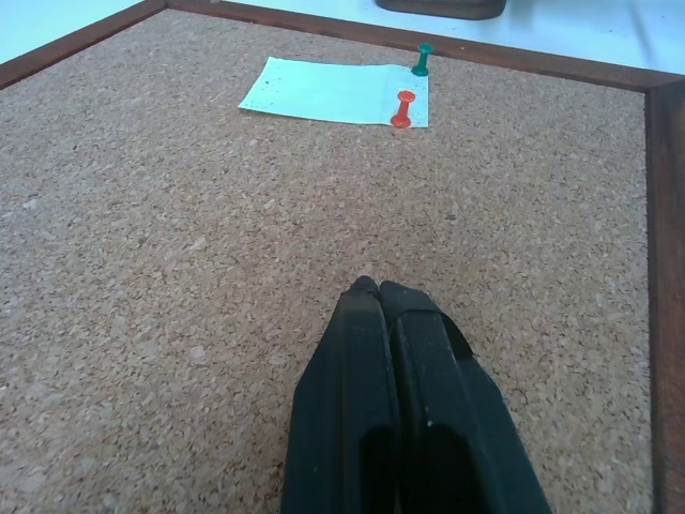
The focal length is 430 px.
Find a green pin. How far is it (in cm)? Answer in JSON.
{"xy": [423, 59], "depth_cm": 19.0}
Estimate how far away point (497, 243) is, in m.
0.12
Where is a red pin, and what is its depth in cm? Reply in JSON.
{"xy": [401, 109], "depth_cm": 16.1}
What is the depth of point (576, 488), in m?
0.08
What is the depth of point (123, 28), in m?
0.23
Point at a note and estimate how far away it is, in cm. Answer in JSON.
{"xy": [334, 92], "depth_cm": 18.1}
